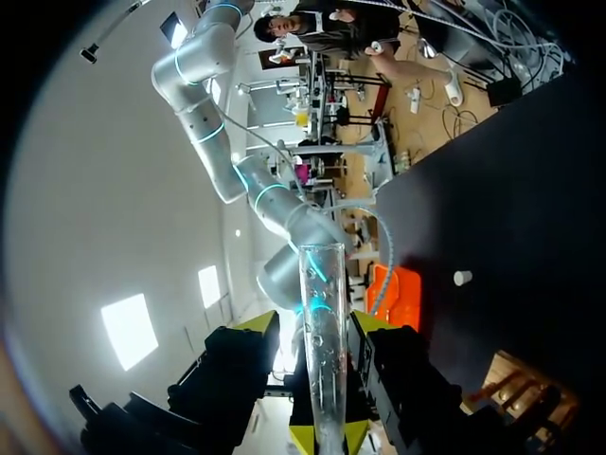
[INFO] farther of the surface at (386, 156) and the tube seen at (323, 303): The surface at (386, 156)
[INFO] the surface at (191, 165) depth estimate: 99 inches
[INFO] nearer item, the surface at (195, 83) vs the surface at (173, 361): The surface at (195, 83)
[INFO] the surface at (482, 197) camera distance: 8 inches
[INFO] depth at the surface at (184, 371): 66 inches
[INFO] depth of the surface at (404, 279): 15 inches
[INFO] the surface at (482, 197) to the tube seen at (323, 303) dist: 11 inches
